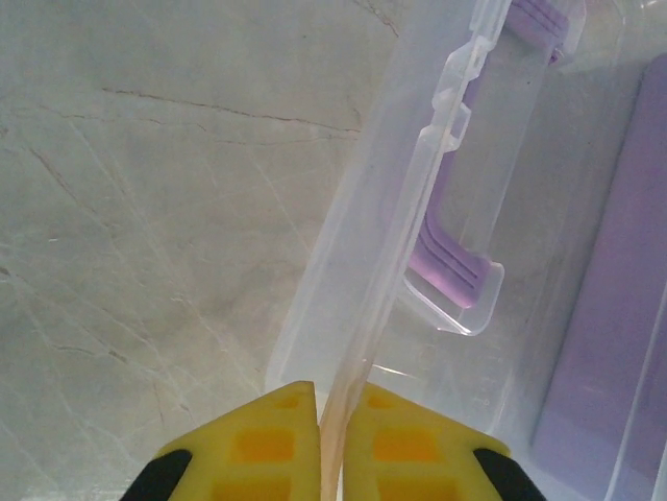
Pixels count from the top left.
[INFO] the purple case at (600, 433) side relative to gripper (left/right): right
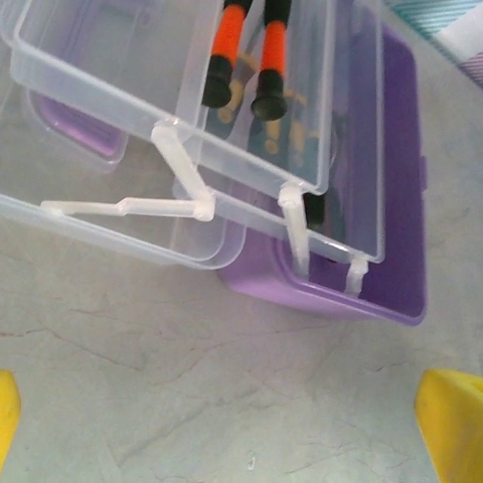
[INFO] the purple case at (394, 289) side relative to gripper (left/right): right
